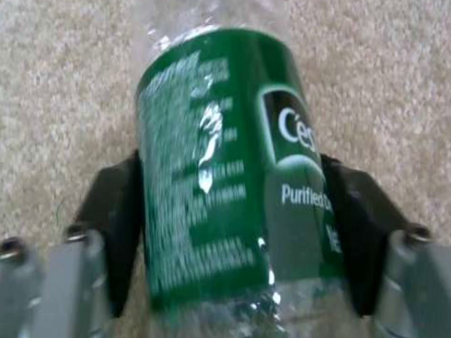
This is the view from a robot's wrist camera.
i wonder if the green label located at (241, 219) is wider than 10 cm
No
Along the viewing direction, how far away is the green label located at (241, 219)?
Looks like 8.5 cm.
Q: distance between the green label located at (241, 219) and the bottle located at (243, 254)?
Straight line: 0.7 cm.
